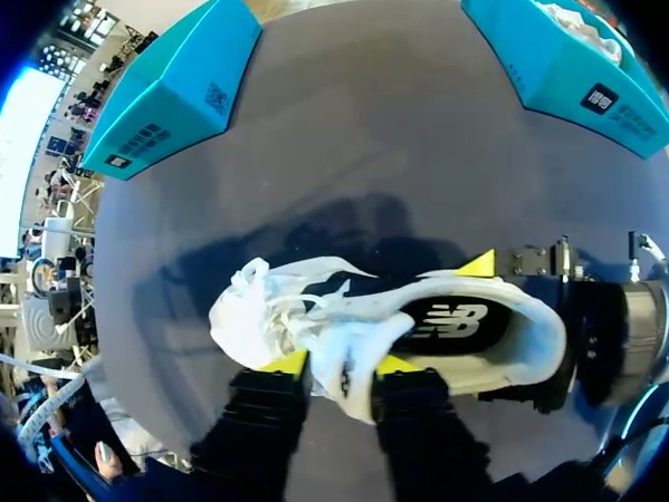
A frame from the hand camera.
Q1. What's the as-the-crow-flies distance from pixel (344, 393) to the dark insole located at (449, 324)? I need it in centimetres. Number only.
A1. 10

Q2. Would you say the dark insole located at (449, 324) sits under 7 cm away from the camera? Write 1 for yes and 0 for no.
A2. 0

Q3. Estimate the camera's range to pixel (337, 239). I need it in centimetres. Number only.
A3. 23

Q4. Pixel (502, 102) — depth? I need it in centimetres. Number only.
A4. 19

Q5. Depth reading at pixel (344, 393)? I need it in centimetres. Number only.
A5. 10

